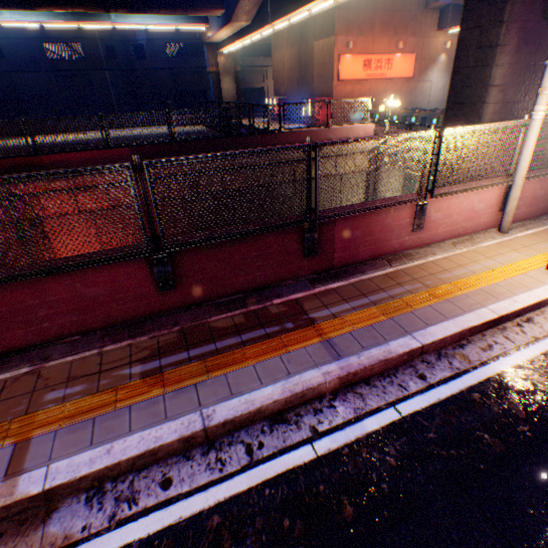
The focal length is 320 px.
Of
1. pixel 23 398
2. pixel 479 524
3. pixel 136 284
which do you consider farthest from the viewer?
pixel 136 284

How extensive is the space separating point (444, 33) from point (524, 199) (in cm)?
2528

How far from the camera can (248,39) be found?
76.4ft

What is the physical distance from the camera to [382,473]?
3.02 m

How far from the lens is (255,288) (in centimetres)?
533

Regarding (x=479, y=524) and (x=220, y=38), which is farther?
(x=220, y=38)

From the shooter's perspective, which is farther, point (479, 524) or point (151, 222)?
point (151, 222)

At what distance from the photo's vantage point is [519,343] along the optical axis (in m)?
4.27

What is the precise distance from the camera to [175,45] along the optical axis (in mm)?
38427

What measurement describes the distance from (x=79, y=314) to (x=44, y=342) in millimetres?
594

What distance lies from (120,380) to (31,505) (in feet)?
4.08

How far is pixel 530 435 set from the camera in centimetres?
321

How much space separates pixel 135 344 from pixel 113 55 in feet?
152

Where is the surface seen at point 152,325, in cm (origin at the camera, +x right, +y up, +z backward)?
(-173, -72, -469)

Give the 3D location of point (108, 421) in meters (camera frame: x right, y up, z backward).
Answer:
(-1.69, -1.50, -3.42)

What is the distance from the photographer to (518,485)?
9.36 ft

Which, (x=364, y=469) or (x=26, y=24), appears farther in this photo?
(x=26, y=24)

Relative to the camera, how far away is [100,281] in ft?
14.3

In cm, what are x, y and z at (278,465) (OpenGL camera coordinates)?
(4, -180, -315)

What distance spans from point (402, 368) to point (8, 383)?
15.5 ft

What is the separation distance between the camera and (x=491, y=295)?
4.89m

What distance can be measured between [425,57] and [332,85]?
845 cm

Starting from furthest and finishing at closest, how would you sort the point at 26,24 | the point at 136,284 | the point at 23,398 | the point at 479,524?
the point at 26,24 > the point at 136,284 > the point at 23,398 > the point at 479,524
